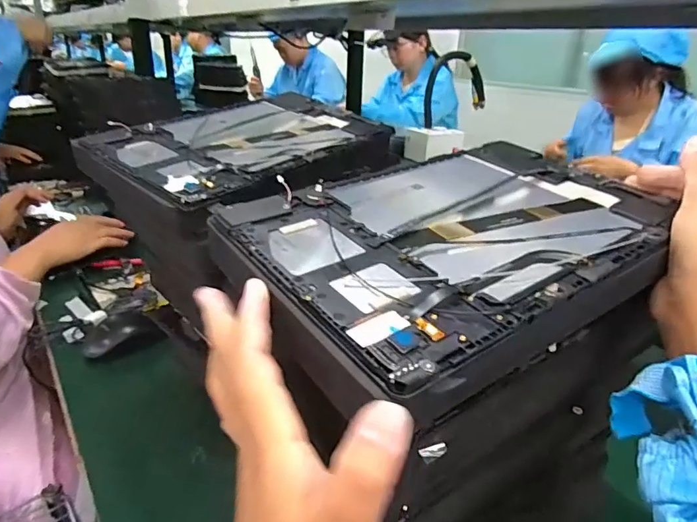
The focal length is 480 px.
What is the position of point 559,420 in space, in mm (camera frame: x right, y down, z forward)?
(139, 105, 317)

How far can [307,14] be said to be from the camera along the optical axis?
154.8 cm

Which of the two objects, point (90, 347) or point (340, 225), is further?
point (90, 347)

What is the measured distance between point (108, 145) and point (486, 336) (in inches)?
13.20

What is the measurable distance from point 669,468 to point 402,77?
6.847ft

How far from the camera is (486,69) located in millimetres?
2660

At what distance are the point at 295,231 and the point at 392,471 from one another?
0.132m

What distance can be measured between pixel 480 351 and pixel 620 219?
155 millimetres

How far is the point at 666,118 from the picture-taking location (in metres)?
1.276

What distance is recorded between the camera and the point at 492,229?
10.11 inches

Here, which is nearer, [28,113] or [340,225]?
[340,225]

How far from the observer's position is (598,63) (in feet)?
4.229

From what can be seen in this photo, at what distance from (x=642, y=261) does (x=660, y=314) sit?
0.040 m

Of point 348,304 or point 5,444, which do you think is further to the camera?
point 5,444

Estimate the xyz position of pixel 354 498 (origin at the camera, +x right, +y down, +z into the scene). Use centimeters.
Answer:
(0.2, 7.2, 14.5)

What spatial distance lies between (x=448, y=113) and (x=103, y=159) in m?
1.907

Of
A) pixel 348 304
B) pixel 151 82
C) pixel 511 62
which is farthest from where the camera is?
pixel 511 62

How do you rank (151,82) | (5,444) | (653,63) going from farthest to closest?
(653,63) → (151,82) → (5,444)

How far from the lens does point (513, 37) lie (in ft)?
8.174

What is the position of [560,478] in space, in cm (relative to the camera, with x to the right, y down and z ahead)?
(15.9, 16.3, 36.0)

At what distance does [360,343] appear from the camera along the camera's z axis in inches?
6.81

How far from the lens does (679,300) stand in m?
0.246

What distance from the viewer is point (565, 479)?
358 mm
